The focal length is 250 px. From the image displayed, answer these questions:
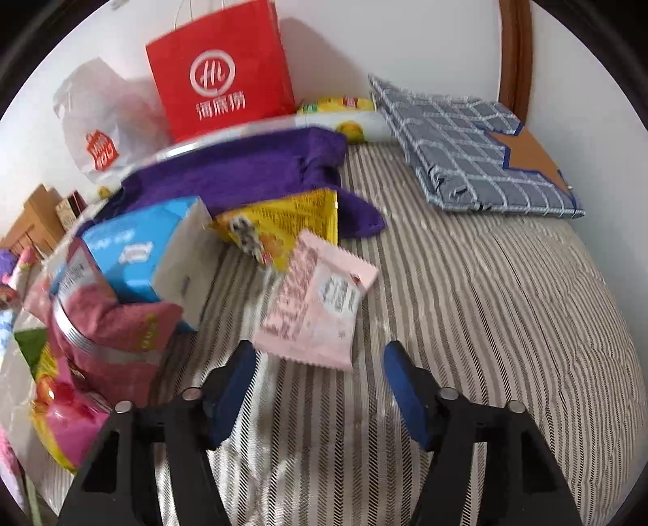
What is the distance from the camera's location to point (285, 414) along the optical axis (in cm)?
11.4

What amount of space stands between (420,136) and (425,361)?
0.741 ft

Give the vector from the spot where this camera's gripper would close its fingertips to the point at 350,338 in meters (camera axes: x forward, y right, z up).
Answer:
(0.004, 0.016, 0.005)

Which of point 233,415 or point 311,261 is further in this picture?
point 311,261

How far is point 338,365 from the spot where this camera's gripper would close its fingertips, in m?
0.01

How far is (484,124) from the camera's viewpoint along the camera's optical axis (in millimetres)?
276

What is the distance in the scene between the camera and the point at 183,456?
44 millimetres

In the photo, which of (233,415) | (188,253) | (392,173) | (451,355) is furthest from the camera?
(392,173)

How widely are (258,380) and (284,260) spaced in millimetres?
76

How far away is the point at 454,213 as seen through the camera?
204 millimetres

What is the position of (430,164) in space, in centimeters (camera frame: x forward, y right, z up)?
(20.2, 10.5, 11.2)

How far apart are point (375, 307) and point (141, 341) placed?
0.452ft

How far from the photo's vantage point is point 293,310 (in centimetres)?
11.9

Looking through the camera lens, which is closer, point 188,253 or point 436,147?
point 188,253

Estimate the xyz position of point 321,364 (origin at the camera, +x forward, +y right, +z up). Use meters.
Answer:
(0.123, 0.001, -0.042)

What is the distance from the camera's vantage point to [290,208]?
15.4 cm

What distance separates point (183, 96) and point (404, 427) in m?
0.52

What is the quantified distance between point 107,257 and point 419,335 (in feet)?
0.68

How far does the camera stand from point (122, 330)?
3.64 inches

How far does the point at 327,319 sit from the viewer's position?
0.12 meters

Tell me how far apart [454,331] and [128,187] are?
47.0cm

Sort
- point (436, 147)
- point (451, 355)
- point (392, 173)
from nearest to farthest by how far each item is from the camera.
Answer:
point (451, 355) → point (436, 147) → point (392, 173)

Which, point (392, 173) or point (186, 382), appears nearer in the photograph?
point (186, 382)

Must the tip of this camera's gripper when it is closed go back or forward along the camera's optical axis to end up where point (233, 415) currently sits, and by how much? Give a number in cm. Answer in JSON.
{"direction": "back", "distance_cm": 5.5}

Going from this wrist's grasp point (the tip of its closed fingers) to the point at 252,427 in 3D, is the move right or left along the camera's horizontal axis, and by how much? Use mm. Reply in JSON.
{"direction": "left", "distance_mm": 36}

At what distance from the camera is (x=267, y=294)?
0.545 feet

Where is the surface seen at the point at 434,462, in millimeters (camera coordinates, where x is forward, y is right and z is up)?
(45, 29, -45)
